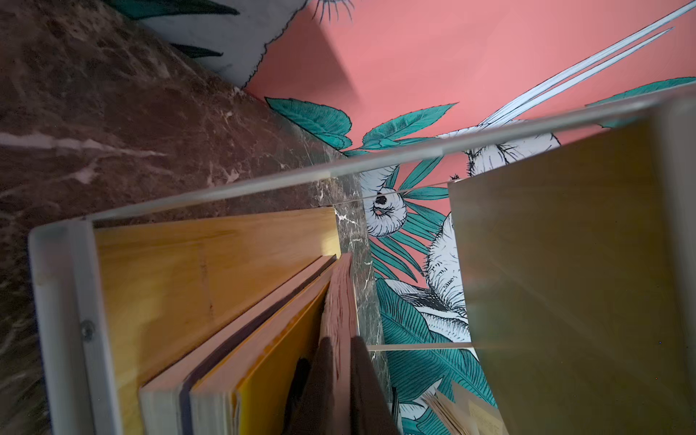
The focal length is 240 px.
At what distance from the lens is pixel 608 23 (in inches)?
12.39

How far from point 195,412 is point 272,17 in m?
0.24

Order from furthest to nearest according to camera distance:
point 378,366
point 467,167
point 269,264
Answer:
point 467,167
point 378,366
point 269,264

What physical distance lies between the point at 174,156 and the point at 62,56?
0.06 m

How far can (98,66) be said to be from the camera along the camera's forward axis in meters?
0.13

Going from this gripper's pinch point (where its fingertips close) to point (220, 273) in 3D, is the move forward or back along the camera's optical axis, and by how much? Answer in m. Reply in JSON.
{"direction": "forward", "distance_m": 0.049}

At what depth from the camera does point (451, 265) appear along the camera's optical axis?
0.78m

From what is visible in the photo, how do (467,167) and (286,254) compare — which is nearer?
(286,254)

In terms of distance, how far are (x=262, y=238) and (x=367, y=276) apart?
52.8 cm

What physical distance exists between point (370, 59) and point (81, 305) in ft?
0.99

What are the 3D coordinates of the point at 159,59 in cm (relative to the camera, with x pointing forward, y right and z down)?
(16.7, -12.4, -9.6)

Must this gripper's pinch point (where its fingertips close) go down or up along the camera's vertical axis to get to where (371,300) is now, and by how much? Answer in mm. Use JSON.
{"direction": "down", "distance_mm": 184}

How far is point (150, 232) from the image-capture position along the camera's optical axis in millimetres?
110

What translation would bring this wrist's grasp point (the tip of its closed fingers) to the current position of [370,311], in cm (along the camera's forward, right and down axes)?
(55.7, 8.0, 20.1)

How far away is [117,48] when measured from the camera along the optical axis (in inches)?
5.61

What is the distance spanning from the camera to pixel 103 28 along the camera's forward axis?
0.14 meters

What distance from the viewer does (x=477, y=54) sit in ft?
1.06

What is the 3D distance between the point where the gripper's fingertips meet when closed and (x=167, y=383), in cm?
6.9

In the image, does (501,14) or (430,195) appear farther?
(430,195)

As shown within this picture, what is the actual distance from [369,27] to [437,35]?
0.285 feet

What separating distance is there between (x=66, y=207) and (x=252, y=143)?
0.530ft

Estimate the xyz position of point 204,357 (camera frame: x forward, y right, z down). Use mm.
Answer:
(110, -61, 62)

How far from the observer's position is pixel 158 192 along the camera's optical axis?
0.15 meters

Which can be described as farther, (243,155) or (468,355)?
(468,355)

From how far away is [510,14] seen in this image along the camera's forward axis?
25.9cm

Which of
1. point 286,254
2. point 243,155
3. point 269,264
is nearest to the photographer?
point 269,264

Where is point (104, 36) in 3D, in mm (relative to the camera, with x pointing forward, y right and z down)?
(137, -133, -91)
